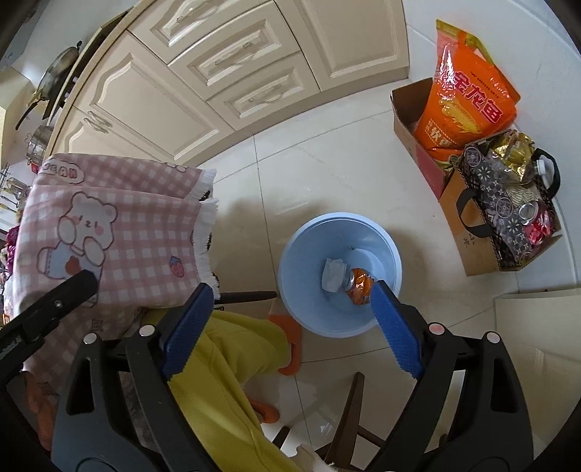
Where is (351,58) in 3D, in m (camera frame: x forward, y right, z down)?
(0.646, 0.219, -0.611)

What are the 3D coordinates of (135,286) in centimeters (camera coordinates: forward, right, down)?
(20.0, -17.6, 7.1)

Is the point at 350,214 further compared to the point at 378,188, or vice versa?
the point at 378,188

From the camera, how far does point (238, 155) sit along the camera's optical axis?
0.97m

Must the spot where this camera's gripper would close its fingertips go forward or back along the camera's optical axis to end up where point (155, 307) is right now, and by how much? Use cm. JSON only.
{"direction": "forward", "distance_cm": 9.8}

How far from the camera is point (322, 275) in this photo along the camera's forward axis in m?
0.62

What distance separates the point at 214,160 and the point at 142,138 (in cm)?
38.0

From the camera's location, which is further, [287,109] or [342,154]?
[287,109]

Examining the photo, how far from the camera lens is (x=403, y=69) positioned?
69.2 centimetres

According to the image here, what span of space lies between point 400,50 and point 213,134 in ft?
2.86

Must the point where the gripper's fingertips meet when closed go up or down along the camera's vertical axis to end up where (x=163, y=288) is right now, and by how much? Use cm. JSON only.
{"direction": "down", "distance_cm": 4.3}

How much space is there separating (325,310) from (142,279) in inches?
17.28

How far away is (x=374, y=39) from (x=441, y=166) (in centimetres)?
51.5

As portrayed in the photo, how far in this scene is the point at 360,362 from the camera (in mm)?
556

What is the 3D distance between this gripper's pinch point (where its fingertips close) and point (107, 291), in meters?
0.20

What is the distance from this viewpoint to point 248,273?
2.577ft

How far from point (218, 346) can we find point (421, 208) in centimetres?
65.2

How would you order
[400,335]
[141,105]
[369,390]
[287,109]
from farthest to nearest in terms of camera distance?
[287,109]
[141,105]
[369,390]
[400,335]

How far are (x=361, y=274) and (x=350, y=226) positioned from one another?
0.18m

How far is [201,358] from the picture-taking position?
0.817ft

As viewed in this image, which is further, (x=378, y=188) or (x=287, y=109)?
(x=287, y=109)

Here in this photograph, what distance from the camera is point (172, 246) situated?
27.5 cm

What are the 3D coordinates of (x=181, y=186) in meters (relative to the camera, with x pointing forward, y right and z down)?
(0.378, -0.206, -0.068)

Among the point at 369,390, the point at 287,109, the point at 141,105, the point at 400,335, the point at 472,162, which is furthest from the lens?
the point at 287,109

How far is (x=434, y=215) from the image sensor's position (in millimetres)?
596

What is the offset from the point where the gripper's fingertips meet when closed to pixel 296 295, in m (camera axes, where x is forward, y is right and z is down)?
(0.346, 0.009, 0.120)

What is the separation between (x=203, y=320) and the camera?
3.69 inches
